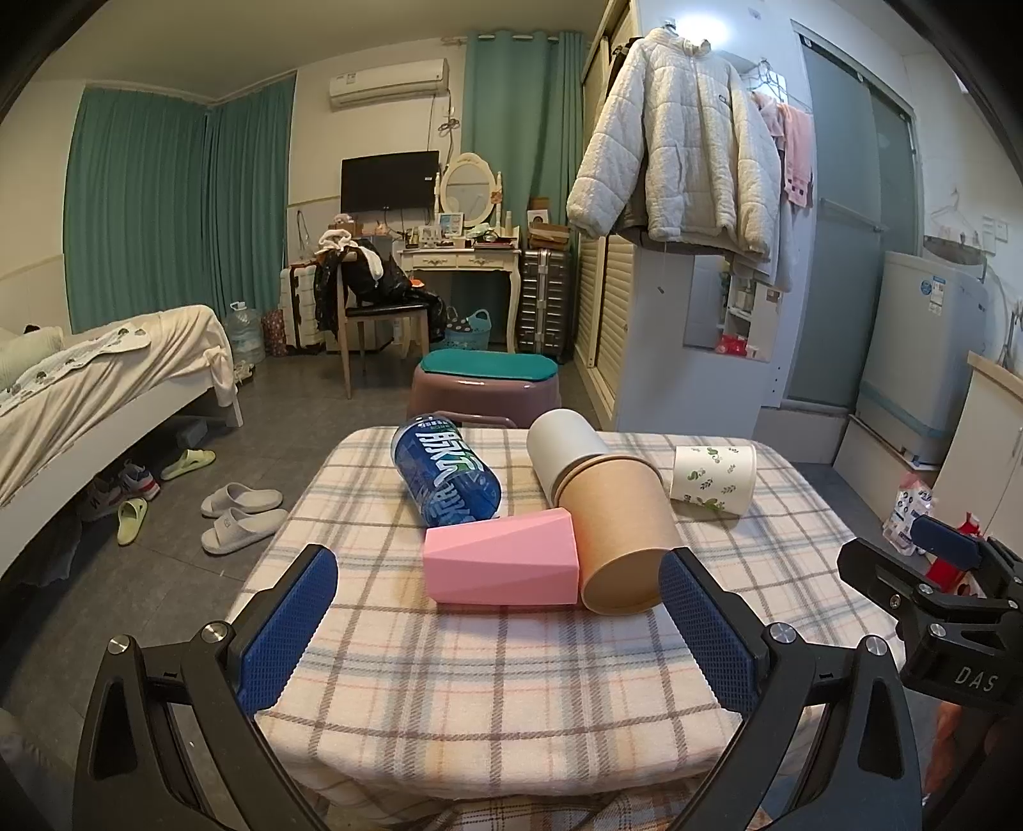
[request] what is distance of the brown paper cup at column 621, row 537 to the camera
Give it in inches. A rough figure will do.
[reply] 9
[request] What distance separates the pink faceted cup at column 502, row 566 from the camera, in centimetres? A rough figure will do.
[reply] 23
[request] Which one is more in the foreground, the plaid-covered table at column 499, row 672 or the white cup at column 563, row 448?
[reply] plaid-covered table
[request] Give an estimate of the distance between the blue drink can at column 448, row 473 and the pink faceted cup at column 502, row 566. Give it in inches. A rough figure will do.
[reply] 3
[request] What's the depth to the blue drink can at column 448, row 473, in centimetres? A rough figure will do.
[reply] 29
